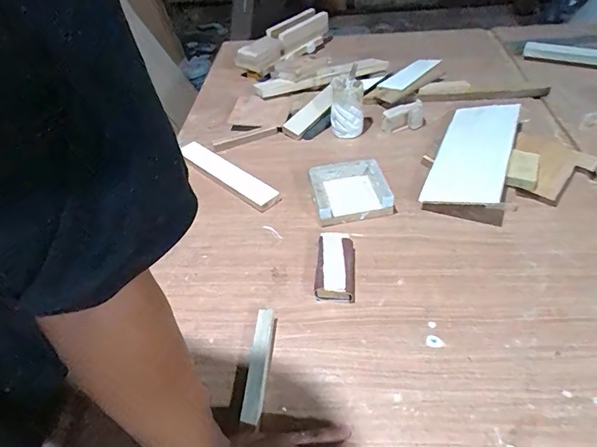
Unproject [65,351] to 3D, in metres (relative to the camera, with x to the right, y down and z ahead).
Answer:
(-0.153, 0.084, 0.269)

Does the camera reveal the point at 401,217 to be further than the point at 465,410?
Yes

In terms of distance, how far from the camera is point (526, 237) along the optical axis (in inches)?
24.67

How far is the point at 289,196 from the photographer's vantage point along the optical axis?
756mm

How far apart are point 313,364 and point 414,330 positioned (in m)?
0.136

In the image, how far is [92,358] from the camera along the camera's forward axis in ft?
0.890

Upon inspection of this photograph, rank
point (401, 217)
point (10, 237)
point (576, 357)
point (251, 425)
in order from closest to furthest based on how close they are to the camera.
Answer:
point (10, 237) < point (251, 425) < point (576, 357) < point (401, 217)

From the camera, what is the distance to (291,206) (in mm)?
720

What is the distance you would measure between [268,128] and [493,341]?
1.990 feet

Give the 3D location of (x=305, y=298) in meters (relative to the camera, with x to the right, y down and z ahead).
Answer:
(0.010, 0.105, 0.575)

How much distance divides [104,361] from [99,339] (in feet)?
0.062

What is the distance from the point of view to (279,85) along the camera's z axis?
1042mm

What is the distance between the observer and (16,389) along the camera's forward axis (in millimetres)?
396

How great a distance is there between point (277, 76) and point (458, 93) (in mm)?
436

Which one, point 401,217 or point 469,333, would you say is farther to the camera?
point 401,217

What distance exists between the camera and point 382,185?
0.684 meters

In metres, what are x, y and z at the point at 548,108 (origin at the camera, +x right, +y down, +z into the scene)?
(0.576, -0.266, 0.945)

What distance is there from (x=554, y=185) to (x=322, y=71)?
0.575m

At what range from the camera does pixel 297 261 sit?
630 millimetres

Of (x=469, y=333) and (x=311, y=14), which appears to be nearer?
(x=469, y=333)

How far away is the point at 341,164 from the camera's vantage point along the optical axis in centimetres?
73.7

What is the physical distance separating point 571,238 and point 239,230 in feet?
1.701

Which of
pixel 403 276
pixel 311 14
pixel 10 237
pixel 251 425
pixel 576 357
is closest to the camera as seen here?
pixel 10 237
